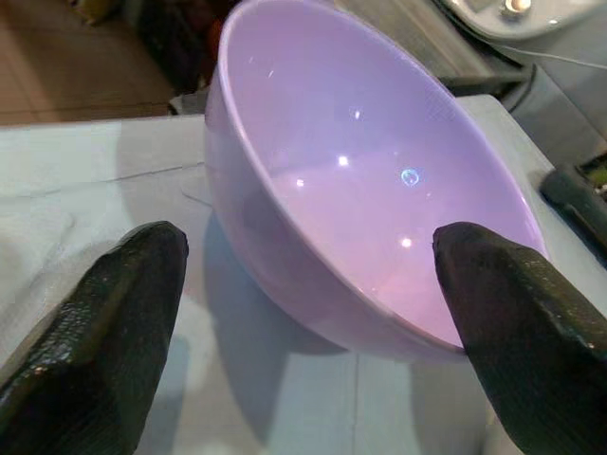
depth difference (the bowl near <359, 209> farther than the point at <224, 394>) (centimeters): 7.3
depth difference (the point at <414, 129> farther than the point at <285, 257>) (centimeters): 10.6
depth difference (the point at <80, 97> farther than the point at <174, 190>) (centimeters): 72.6
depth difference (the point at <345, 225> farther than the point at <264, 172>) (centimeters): 10.3
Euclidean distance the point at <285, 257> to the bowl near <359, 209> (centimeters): 10.8
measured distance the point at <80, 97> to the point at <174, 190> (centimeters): 90.8
